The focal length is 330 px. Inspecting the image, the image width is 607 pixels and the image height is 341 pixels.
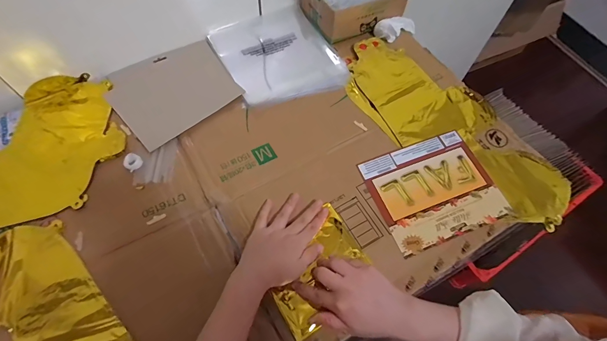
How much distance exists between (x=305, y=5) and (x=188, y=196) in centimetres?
47.0

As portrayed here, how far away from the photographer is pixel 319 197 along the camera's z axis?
1.704 feet

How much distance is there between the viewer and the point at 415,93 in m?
0.615

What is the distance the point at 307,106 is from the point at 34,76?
0.460 metres

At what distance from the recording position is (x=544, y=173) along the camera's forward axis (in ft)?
1.782

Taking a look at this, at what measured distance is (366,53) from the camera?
0.664m

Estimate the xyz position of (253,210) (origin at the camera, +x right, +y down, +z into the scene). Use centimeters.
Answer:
(-7.6, 6.1, 50.1)

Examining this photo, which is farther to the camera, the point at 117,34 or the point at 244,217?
the point at 117,34

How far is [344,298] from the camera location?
1.309ft

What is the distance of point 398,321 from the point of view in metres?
0.382

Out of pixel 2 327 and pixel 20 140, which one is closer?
pixel 2 327

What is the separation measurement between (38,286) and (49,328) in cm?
5.9

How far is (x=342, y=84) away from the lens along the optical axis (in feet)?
2.043

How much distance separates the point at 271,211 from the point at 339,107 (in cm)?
23.9

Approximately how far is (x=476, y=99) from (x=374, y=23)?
25.8 cm

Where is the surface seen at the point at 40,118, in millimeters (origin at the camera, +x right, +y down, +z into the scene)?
(-455, -89, 565)

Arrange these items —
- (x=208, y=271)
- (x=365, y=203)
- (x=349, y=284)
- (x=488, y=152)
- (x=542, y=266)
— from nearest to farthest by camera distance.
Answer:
(x=349, y=284) → (x=208, y=271) → (x=365, y=203) → (x=488, y=152) → (x=542, y=266)

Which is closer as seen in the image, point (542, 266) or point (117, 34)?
point (117, 34)

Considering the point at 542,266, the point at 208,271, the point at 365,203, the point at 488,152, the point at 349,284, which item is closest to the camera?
the point at 349,284

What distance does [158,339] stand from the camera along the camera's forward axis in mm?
404

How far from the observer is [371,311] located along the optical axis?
1.274ft

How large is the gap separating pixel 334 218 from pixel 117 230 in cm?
31.6

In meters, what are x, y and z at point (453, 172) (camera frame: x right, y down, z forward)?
(0.247, 0.003, 0.538)
